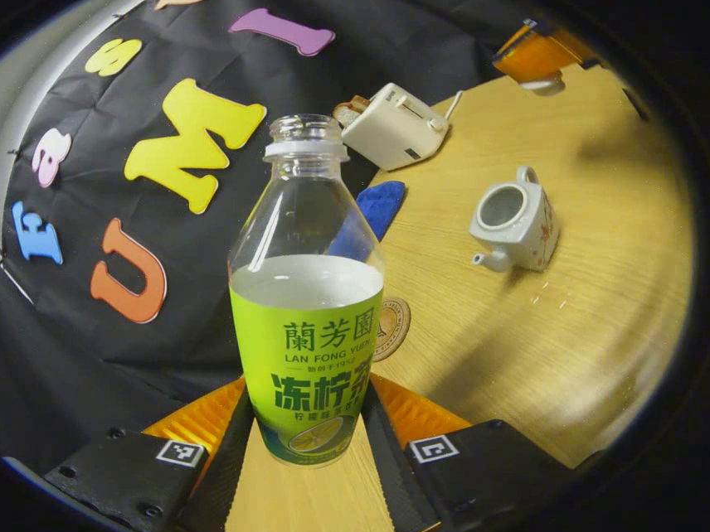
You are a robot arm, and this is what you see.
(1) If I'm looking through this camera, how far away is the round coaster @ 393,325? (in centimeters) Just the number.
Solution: 30.5
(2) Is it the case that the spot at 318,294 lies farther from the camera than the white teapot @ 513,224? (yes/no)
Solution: No
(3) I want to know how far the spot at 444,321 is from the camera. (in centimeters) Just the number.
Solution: 25.1
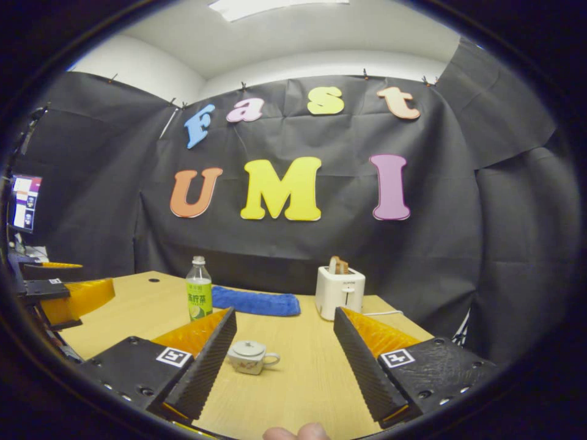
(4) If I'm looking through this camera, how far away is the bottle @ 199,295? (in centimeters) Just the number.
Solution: 37.1
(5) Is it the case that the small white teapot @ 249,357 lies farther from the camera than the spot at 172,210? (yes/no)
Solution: No
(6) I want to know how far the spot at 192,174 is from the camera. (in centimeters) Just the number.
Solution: 95.9
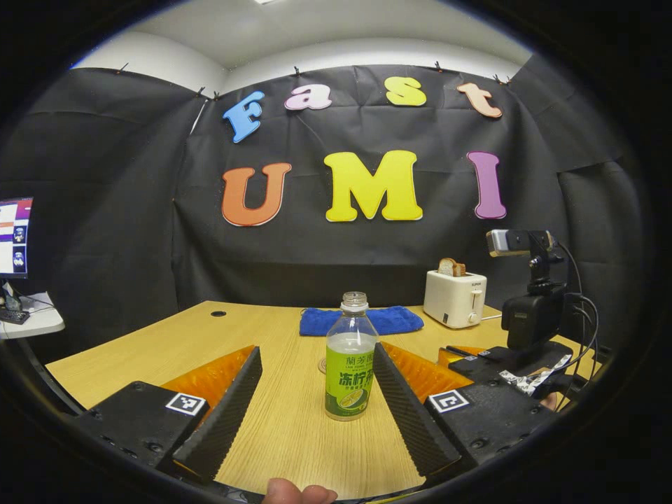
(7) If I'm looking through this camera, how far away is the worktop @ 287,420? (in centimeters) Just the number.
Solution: 20.9
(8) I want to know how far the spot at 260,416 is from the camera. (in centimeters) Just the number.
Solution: 20.8
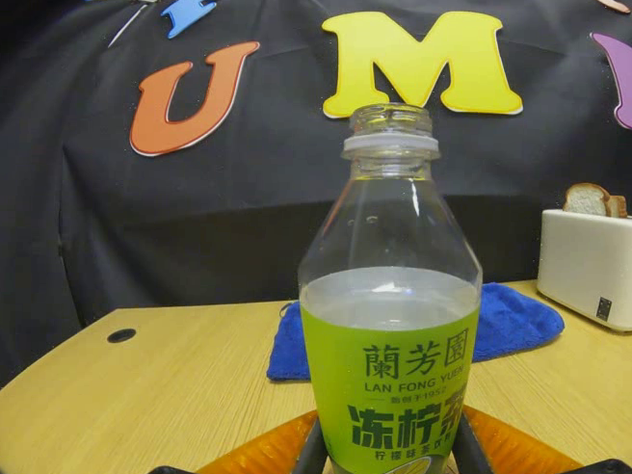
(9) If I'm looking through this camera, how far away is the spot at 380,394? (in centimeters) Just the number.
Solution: 7.7
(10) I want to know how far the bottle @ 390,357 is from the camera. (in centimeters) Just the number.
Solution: 7.5
